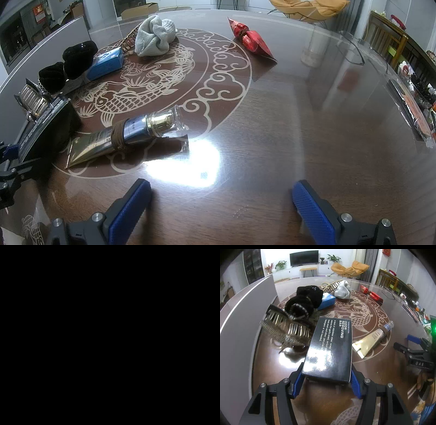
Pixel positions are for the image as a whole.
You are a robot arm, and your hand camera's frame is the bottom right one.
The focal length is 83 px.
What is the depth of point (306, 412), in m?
0.091
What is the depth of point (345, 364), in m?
0.092
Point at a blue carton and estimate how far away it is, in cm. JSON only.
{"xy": [327, 301], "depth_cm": 19.7}
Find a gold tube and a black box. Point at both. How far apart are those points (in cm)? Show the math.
Gold tube: at (369, 339), depth: about 14.9 cm
Black box: at (330, 348), depth: about 10.6 cm
Gap across the image: about 8.4 cm
Depth gap = 14.9 - 10.6 = 4.3 cm
Total distance = sqrt(gap across the image^2 + depth gap^2) = sqrt(8.4^2 + 4.3^2) = 9.4 cm
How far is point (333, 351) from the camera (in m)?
0.103
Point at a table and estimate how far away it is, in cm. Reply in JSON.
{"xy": [375, 368], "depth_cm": 13.1}
